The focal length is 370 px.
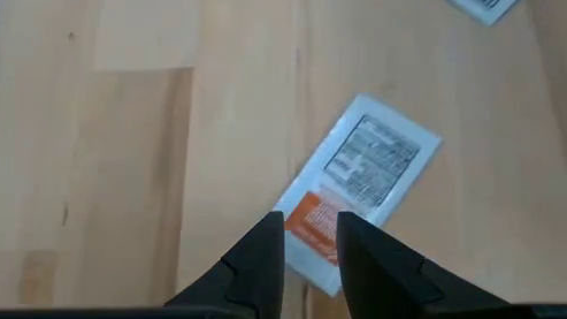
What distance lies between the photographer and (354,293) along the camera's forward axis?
0.283 feet

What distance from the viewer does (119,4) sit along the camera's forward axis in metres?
0.159

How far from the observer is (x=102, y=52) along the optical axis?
15.5 cm

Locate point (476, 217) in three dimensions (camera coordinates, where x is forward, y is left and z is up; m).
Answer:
(0.117, -0.061, -0.018)

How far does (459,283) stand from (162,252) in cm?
9.8

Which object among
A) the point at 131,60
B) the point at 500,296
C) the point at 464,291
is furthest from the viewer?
the point at 131,60

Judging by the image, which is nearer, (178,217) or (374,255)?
(374,255)

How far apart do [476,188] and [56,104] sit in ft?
0.530

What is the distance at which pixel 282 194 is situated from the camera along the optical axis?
128 millimetres

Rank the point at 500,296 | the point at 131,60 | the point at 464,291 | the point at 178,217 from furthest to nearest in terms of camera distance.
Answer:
the point at 131,60, the point at 178,217, the point at 500,296, the point at 464,291

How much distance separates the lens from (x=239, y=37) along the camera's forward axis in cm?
14.7

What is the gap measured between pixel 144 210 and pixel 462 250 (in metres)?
0.108

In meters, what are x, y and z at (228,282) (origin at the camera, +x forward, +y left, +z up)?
(0.064, 0.010, -0.021)

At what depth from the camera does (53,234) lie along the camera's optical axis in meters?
0.136

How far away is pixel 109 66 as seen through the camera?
0.501 ft

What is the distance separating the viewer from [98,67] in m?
0.153

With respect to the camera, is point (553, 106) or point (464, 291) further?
point (553, 106)

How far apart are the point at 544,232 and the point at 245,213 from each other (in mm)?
94

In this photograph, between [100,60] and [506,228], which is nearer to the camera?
[506,228]

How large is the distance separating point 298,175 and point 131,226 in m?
0.063

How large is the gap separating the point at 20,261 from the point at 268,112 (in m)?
0.108

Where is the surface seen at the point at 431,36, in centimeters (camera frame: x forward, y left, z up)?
(13.5, -5.4, 4.5)

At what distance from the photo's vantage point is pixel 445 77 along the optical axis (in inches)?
5.13
